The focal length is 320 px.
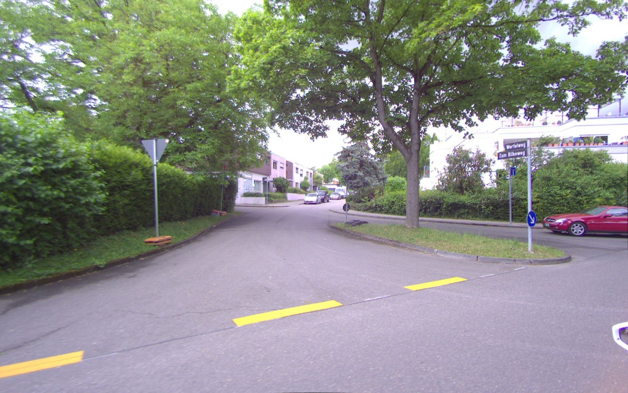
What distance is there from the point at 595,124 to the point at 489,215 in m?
18.0

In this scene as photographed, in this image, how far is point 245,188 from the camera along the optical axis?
39.2 m

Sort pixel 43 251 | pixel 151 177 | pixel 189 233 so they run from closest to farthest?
pixel 43 251, pixel 151 177, pixel 189 233

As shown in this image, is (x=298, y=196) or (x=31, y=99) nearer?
(x=31, y=99)

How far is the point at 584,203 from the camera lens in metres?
17.8

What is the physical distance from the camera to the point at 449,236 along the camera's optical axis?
10.1m

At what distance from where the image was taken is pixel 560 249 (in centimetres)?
866

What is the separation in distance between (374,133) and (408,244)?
8.85 metres

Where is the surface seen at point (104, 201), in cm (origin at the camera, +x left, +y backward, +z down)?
(549, -832, 7)

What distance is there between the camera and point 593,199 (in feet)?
58.5

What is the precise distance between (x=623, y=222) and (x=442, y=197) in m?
8.69

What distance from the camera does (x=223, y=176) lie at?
20612 millimetres

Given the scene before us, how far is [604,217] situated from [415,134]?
29.1 ft

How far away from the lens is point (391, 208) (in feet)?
75.5

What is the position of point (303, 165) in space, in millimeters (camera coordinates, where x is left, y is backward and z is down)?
(2751, -66287, -6677)

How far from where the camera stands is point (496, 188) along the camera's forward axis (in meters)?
19.3

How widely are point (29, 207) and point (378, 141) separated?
14.3m

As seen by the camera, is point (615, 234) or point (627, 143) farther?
point (627, 143)

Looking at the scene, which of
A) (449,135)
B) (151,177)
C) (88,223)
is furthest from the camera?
(449,135)

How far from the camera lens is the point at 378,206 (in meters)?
24.0

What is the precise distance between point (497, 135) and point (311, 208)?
65.9ft

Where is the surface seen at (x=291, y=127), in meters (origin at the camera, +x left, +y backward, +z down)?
(1.30, -16.96, -3.60)

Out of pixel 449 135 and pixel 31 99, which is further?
pixel 449 135
